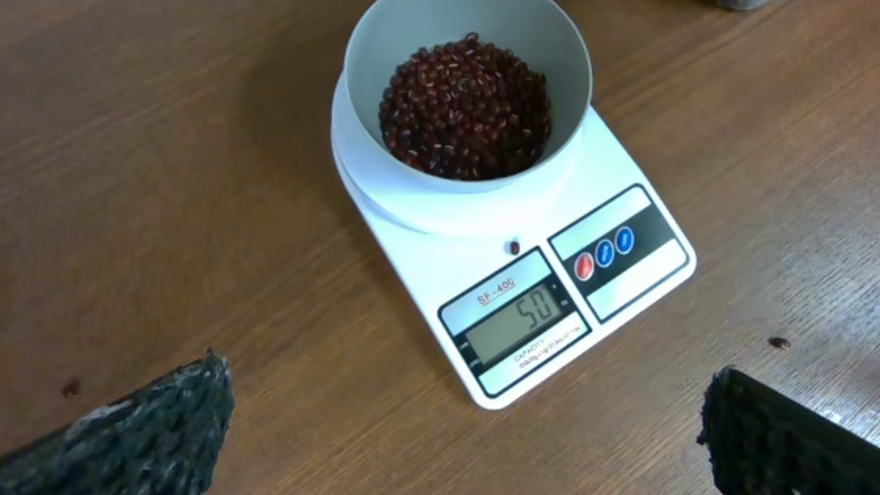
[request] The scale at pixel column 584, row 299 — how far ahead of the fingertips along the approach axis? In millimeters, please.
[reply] Around 163 mm.
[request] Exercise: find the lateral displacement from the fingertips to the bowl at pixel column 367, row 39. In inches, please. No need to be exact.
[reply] Left 2 in.
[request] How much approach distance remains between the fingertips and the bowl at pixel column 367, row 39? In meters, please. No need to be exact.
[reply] Around 0.20 m.
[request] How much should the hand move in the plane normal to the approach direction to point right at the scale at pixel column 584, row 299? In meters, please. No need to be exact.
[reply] Right 0.06 m and down 0.10 m.
